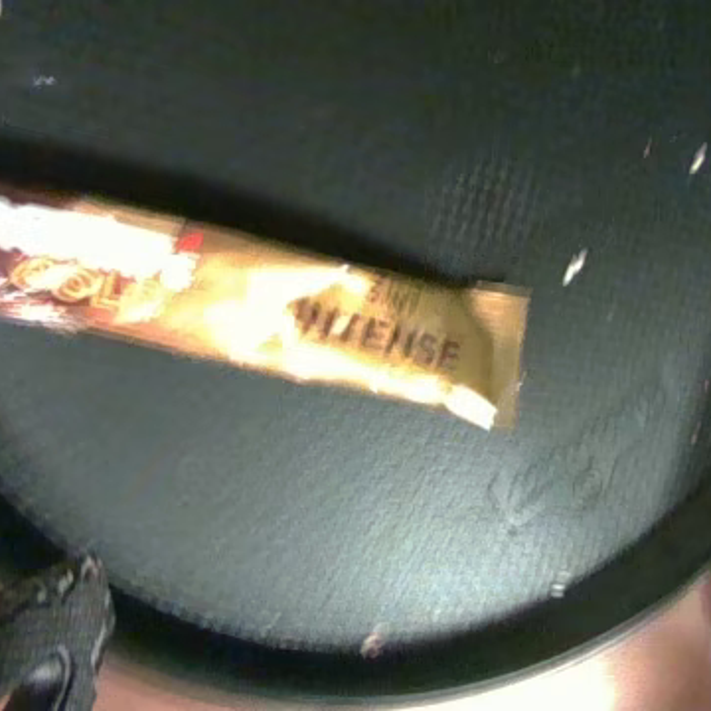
Compute the distance along the gripper's forward axis from the finger tips to the brown-gold wrapper near (79,265).
approx. 8.2 cm
Is the gripper currently to the right of the brown-gold wrapper near (79,265), so that it must move left?
yes
Do the fingers need to come up or go down in the wrist cam's view to aim at the brown-gold wrapper near (79,265)?
up
